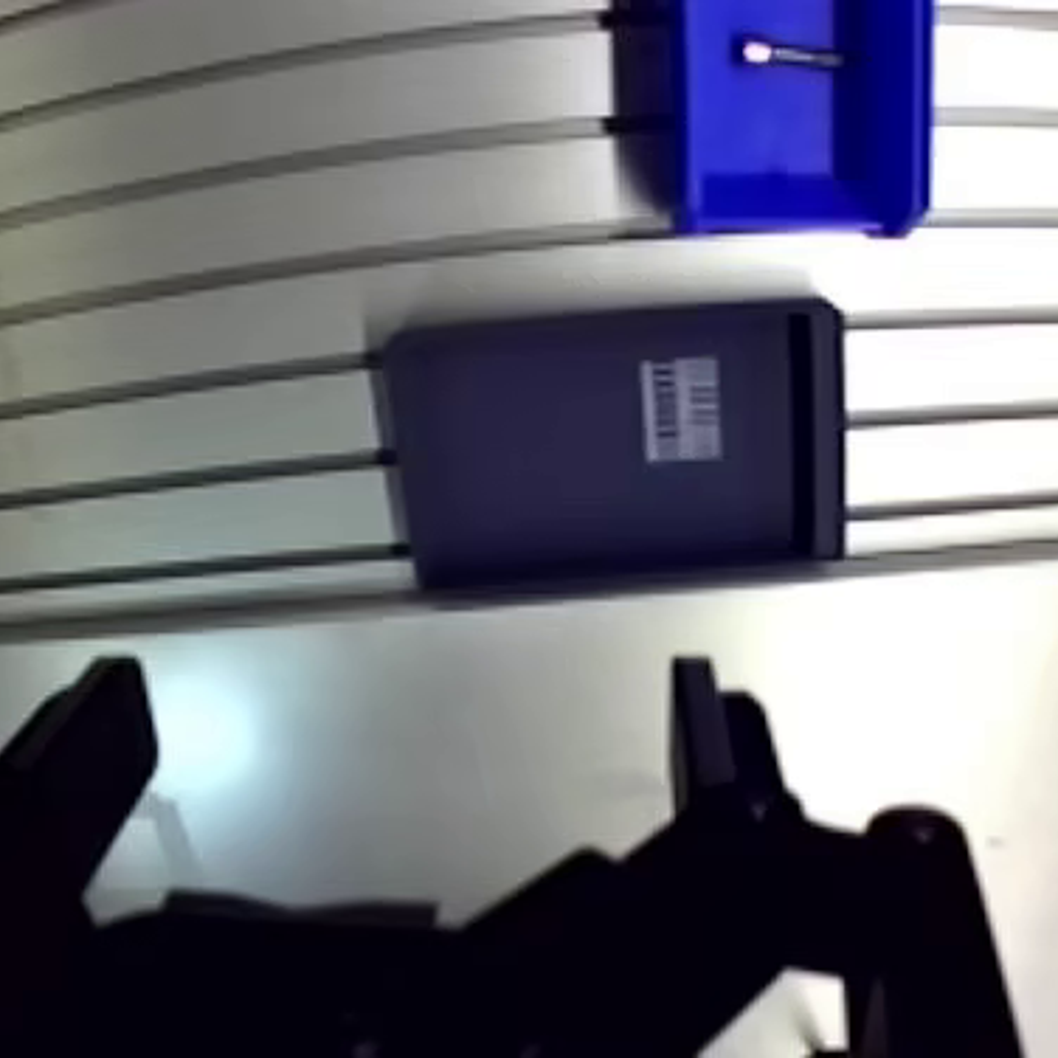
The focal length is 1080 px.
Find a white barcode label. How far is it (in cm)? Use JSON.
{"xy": [676, 381], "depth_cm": 50.6}
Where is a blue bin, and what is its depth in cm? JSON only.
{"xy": [800, 133], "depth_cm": 46.5}
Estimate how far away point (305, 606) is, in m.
0.56
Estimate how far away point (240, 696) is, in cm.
56.3
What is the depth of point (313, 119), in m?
0.46
